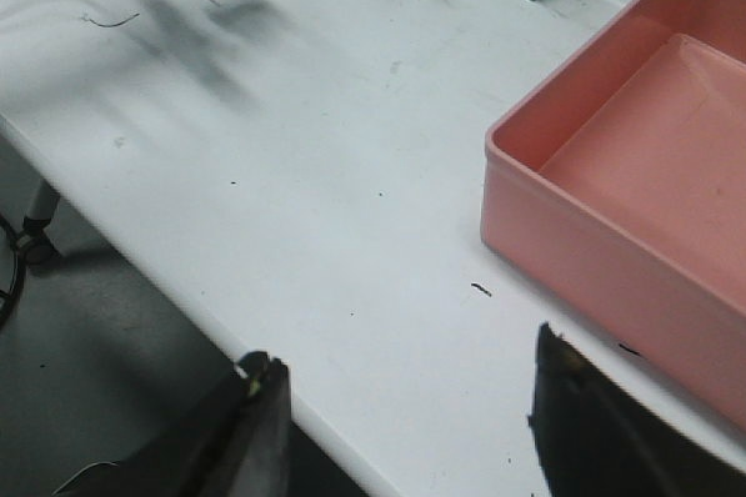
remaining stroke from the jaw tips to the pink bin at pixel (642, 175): 0.344 m
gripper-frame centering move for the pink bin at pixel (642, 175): 0.177 m to the right / 0.056 m down
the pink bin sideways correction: 0.177 m to the right
